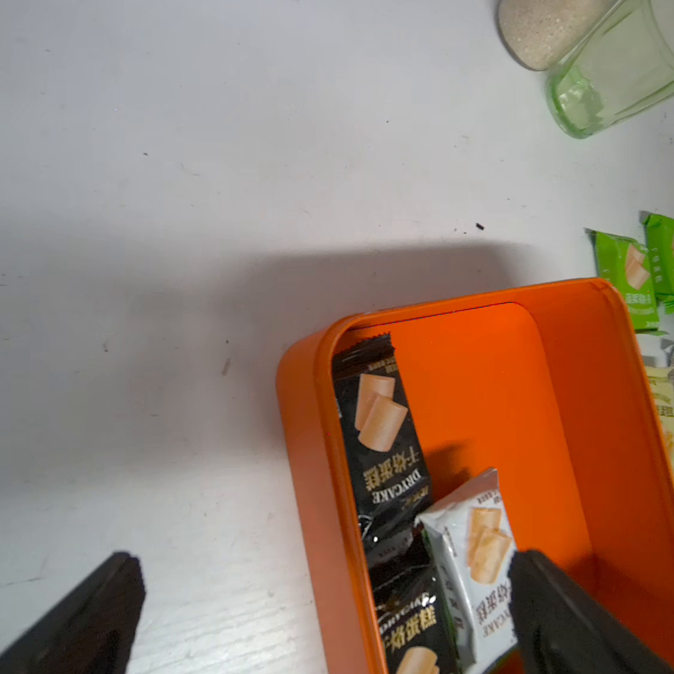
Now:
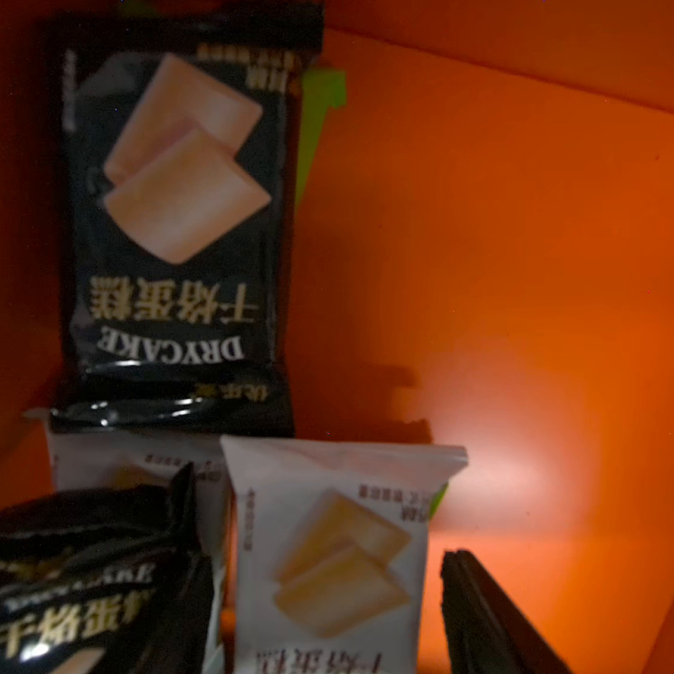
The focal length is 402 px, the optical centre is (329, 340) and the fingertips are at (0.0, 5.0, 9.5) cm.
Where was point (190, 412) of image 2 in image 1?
[406, 514]
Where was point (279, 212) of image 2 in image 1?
[409, 412]
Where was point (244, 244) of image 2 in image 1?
[406, 430]
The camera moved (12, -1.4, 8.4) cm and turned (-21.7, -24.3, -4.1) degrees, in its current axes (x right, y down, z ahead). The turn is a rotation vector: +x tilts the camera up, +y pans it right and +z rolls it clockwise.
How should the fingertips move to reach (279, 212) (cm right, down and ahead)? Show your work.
Match in image 1: (409, 412)
Lens distortion: small
Without the rotation = (409, 412) rotated by (21.7, 24.3, 4.1) degrees = (618, 268)
Parallax in x = 618 − 279 = 339 px
Pixels from centre = 618 − 329 = 289 px
Depth = (focal length × move right − pixels from centre × move ahead) ÷ parallax = (402 × 12 − 289 × 8.4) ÷ 339 = (4824 − 2427.6) ÷ 339 = 2396.4 ÷ 339 = 7.1 cm
Right of the camera = (x − centre x) × depth ÷ focal length = (279 − 329) × 7.1 ÷ 402 = -0.9 cm
Down from the camera = (y − centre y) × depth ÷ focal length = (212 − 340) × 7.1 ÷ 402 = -2.3 cm
Offset = (right, down, depth) − fingertips = (-0.9, -2.3, 7.1) − (0.0, 5.0, 9.5) = (-0.9, -7.3, -2.4) cm
Would closing now pinch that exact spot? no
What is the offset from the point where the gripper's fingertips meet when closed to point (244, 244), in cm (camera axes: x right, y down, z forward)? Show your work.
Match in image 1: (406, 430)
Lens distortion: small
Without the rotation = (406, 430) rotated by (21.7, 24.3, 4.1) degrees = (608, 289)
Parallax in x = 608 − 244 = 364 px
Pixels from centre = 608 − 329 = 279 px
Depth = (focal length × move right − pixels from centre × move ahead) ÷ parallax = (402 × 12 − 279 × 8.4) ÷ 364 = (4824 − 2343.6) ÷ 364 = 2480.4 ÷ 364 = 6.8 cm
Right of the camera = (x − centre x) × depth ÷ focal length = (244 − 329) × 6.8 ÷ 402 = -1.4 cm
Down from the camera = (y − centre y) × depth ÷ focal length = (244 − 340) × 6.8 ÷ 402 = -1.6 cm
Offset = (right, down, depth) − fingertips = (-1.4, -1.6, 6.8) − (0.0, 5.0, 9.5) = (-1.4, -6.6, -2.7) cm
Would closing now pinch that exact spot? no
